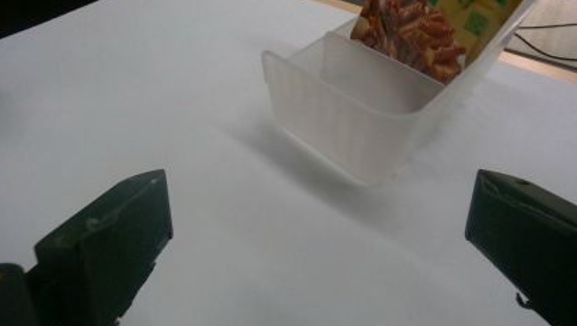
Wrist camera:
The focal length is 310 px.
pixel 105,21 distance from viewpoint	44.9 centimeters.
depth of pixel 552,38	144.1 centimeters.
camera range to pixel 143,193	7.3 centimeters.
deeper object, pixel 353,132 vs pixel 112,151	Pixel 112,151.
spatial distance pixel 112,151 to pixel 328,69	23.2 centimeters.
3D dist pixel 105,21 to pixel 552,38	187.2 centimeters.
